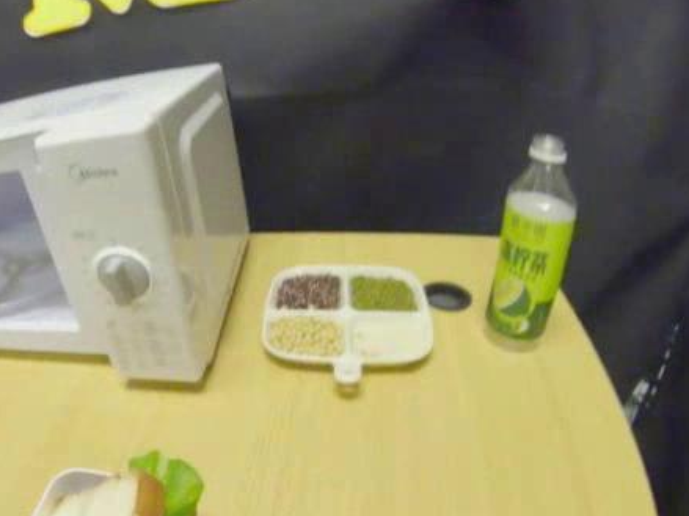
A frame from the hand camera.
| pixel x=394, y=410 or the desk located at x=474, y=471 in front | desk located at x=474, y=471 |
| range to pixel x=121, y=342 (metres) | 0.37 |
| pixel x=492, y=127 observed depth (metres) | 0.69 |
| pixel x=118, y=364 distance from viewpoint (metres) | 0.38 |
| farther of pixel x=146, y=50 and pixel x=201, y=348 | pixel x=146, y=50 |
